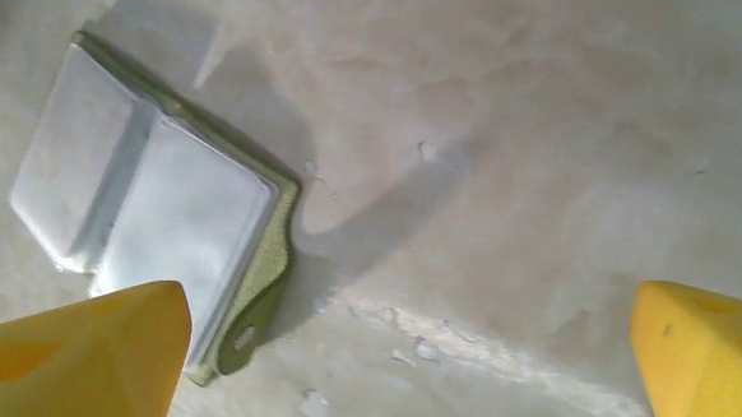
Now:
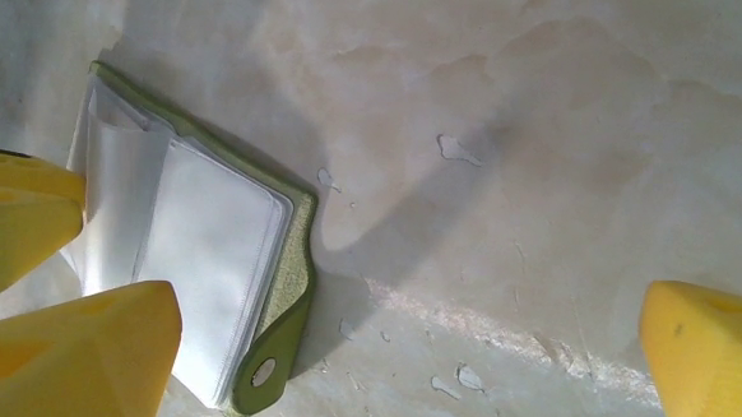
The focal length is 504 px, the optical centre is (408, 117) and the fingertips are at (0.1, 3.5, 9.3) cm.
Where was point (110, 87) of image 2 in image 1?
[94, 58]
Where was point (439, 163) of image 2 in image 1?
[417, 167]
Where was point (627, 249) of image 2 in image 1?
[567, 251]
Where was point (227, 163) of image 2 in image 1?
[217, 146]
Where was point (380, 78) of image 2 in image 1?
[372, 86]
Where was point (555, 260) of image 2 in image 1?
[508, 256]
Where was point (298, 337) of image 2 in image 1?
[273, 309]
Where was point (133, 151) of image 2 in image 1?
[115, 123]
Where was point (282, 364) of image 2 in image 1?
[258, 332]
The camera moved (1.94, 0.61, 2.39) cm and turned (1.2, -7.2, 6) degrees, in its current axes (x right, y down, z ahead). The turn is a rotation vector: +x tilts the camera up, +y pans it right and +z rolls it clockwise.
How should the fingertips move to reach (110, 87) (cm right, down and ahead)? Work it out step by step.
Same point in image 1: (94, 58)
Lens distortion: small
With the camera's turn undone = (94, 58) rotated by (-1.2, 7.2, -6) degrees = (173, 100)
Parallax in x = 173 - 110 = 63 px
Pixels from centre = 173 - 408 = -235 px
Depth = (focal length * move right - pixels from centre * move ahead) / parallax = (504 * 1.94 - (-235) * 2.39) / 63 = (977.76 - (-561.65)) / 63 = 1539.41 / 63 = 24.4 cm
Right of the camera ≈ -14.6 cm
Down from the camera ≈ -1.5 cm
From the fingertips = (right, down, depth) - fingertips = (-14.6, -1.5, 24.4) - (0.1, 3.5, 9.3) = (-14.7, -5.0, 15.1) cm
Would the fingertips close on that exact spot? no
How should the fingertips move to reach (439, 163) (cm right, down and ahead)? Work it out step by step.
Same point in image 1: (417, 167)
Lens distortion: small
With the camera's turn undone = (417, 167) rotated by (-1.2, 7.2, -6) degrees = (487, 174)
Parallax in x = 487 - 439 = 48 px
Pixels from centre = 487 - 408 = 79 px
Depth = (focal length * move right - pixels from centre * move ahead) / parallax = (504 * 1.94 - 79 * 2.39) / 48 = (977.76 - 188.81) / 48 = 788.95 / 48 = 16.4 cm
Right of the camera = (x - centre x) * depth / focal length = (439 - 408) * 16.4 / 504 = 1.0 cm
Down from the camera = (y - centre y) * depth / focal length = (163 - 117) * 16.4 / 504 = 1.5 cm
From the fingertips = (right, down, depth) - fingertips = (1.0, 1.5, 16.4) - (0.1, 3.5, 9.3) = (0.9, -2.0, 7.1) cm
Would the fingertips close on that exact spot? no
